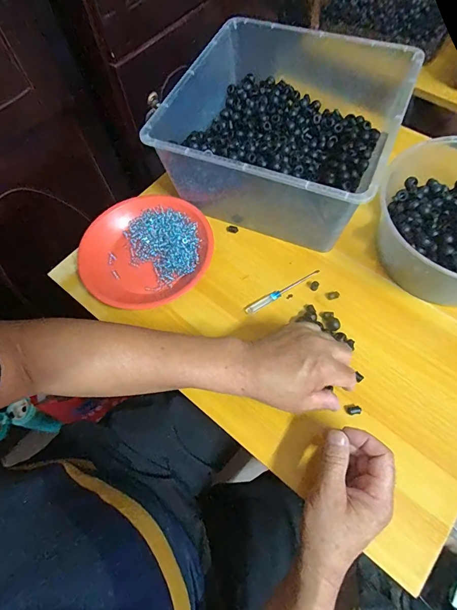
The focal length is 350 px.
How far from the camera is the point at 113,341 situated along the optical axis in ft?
1.16

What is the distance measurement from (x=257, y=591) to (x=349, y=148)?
630 mm

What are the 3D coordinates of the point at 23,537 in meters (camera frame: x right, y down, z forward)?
(-0.140, 0.158, 0.240)

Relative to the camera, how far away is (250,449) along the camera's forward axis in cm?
43.1

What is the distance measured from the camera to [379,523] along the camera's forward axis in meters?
0.32

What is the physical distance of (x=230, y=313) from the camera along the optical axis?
50.3cm

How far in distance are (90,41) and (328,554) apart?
2.110 ft

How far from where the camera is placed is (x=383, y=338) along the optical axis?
18.54 inches

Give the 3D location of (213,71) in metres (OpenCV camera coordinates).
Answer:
(-0.025, -0.382, 0.580)

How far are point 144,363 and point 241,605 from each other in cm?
30.7

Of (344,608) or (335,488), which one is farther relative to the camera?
(344,608)

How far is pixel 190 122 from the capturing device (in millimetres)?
548

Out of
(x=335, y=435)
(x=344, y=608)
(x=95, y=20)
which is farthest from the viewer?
(x=344, y=608)

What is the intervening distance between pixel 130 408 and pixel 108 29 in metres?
0.51

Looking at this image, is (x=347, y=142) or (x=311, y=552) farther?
(x=347, y=142)

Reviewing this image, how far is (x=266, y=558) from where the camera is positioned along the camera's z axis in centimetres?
43.8

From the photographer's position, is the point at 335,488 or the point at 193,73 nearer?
the point at 335,488

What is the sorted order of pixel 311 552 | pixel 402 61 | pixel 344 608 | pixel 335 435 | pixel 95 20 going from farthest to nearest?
1. pixel 344 608
2. pixel 402 61
3. pixel 95 20
4. pixel 335 435
5. pixel 311 552

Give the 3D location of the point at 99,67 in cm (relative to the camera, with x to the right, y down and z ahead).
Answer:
(-17.7, -32.6, 48.6)

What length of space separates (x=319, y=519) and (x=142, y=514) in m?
0.18

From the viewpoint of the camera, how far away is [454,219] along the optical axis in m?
0.47

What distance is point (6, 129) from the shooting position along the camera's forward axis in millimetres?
458

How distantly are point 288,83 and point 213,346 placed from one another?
0.51m
